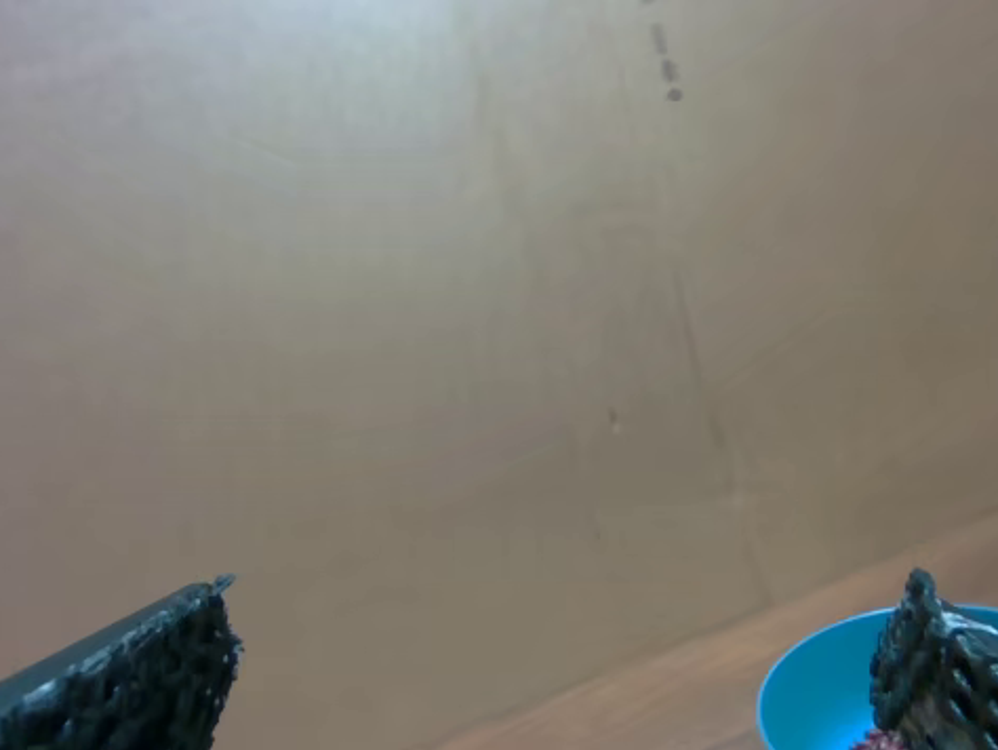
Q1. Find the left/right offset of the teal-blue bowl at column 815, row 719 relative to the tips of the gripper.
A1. Right by 143 millimetres.

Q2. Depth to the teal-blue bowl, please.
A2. 391 millimetres.

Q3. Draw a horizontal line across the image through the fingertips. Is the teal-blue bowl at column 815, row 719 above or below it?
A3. Below.

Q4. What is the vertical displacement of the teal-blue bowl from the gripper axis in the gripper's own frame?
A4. Down by 275 millimetres.

